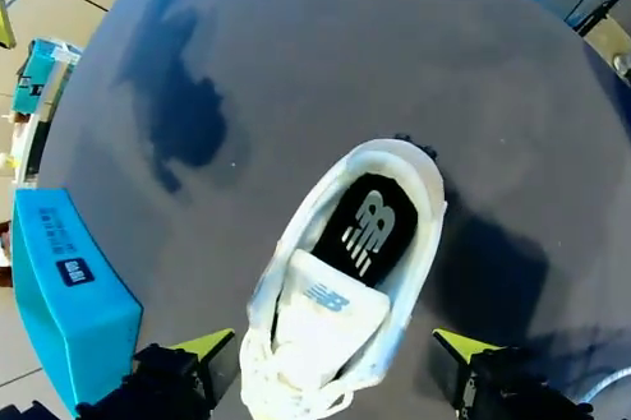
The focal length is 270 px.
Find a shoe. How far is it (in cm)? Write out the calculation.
Pixel: (341, 282)
Edges: (273, 257), (410, 316)
Size in pixels = √((410 − 273)² + (316 − 257)²) = 149 px
Actual size ≈ 8.9 cm
Distance from the camera = focal length × actual size ÷ size in pixels = 270 × 8.9 ÷ 149 = 16.1 cm
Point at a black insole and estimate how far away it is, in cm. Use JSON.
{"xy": [369, 231], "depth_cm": 19.5}
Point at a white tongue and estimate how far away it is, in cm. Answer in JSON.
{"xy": [330, 314], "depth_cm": 15.3}
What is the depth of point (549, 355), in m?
0.205
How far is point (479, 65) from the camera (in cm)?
20.4
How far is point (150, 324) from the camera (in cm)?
30.4
